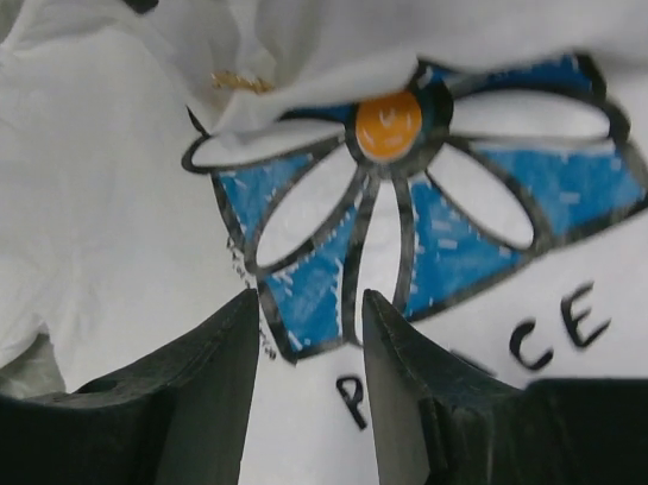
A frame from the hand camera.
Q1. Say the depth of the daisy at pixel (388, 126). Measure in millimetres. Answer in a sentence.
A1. From where the picture was taken, the daisy at pixel (388, 126) is about 253 mm away.

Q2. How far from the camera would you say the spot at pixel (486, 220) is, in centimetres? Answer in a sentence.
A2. The spot at pixel (486, 220) sits 23.4 cm from the camera.

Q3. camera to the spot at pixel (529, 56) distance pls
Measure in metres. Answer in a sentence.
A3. From where the picture was taken, the spot at pixel (529, 56) is about 0.233 m away.

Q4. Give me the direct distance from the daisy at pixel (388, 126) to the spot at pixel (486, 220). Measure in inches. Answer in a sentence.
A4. From the daisy at pixel (388, 126) to the spot at pixel (486, 220) it is 2.9 in.

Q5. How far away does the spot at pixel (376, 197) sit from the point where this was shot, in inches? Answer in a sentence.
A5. In this image, the depth of the spot at pixel (376, 197) is roughly 9.9 in.

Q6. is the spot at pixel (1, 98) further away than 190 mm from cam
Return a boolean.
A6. True

